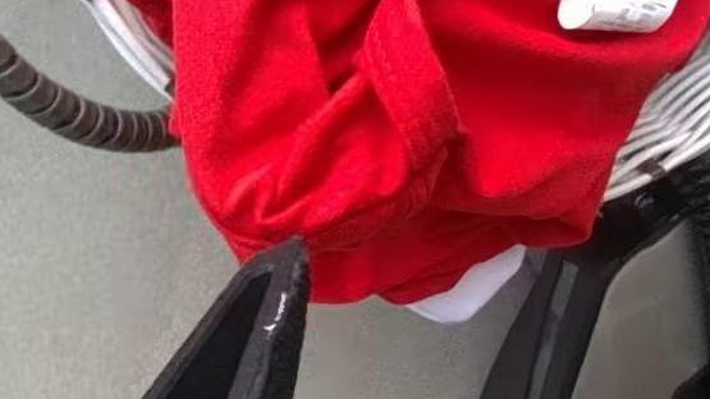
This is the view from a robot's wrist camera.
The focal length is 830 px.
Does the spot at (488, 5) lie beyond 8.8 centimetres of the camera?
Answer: yes
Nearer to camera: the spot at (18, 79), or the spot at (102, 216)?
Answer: the spot at (18, 79)
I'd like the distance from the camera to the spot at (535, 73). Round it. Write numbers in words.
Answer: twenty-one centimetres
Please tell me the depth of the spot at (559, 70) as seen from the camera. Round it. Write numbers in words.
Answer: twenty-one centimetres
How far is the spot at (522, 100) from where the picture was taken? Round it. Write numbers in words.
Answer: twenty-one centimetres
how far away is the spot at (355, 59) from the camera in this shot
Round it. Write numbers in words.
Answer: nineteen centimetres
